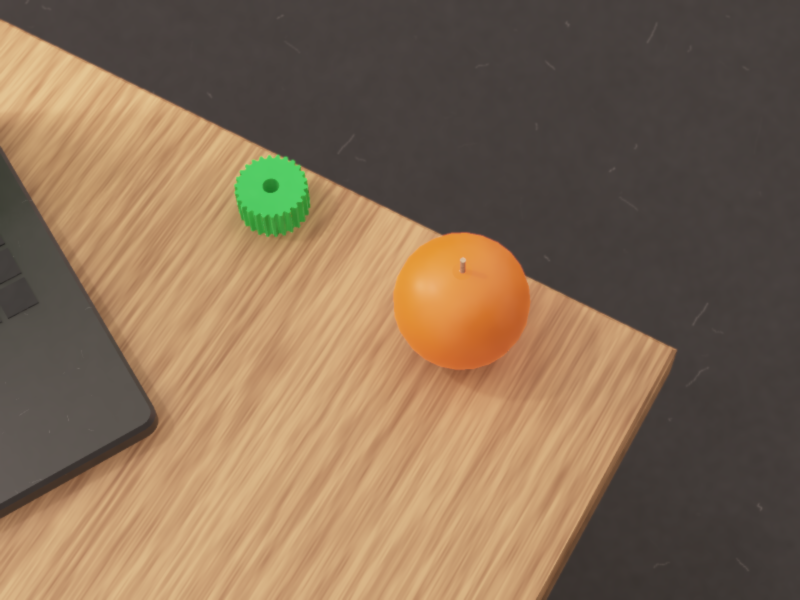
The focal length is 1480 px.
Of the two, the spot at [462, 229] and the gear @ [272, 195], the farther is the spot at [462, 229].
A string stretched from the spot at [253, 191] to the gear @ [272, 195] would measure 1 centimeter.
The distance from the camera to the spot at [170, 502] is 67 centimeters.
The picture puts the spot at [293, 149] at a depth of 153 centimeters.
Judging by eye, the spot at [253, 191] is 72 centimeters from the camera.
From where the picture was taken, the spot at [333, 475] is about 67 centimeters away.
Along the camera's viewing axis, the spot at [69, 368] is 69 centimeters out.
Seen from the camera, the spot at [317, 387] lies at a depth of 69 centimeters.
